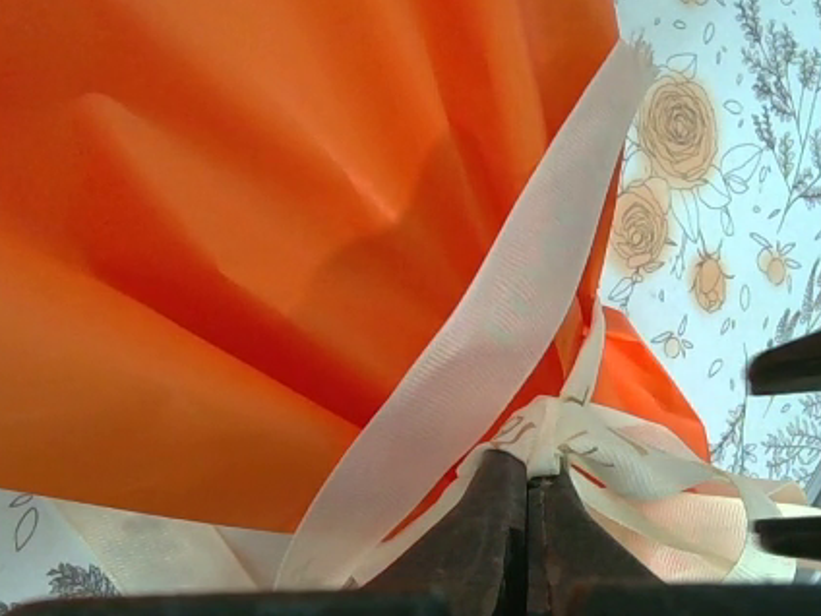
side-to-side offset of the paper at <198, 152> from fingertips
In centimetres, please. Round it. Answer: Left: 6cm.
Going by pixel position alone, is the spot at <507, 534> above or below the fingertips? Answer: Below.
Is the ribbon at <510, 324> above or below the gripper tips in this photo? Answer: Above.
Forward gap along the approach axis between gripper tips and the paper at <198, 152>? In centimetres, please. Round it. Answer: 4cm.
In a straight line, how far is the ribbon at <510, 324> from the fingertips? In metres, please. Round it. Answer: 0.03m.
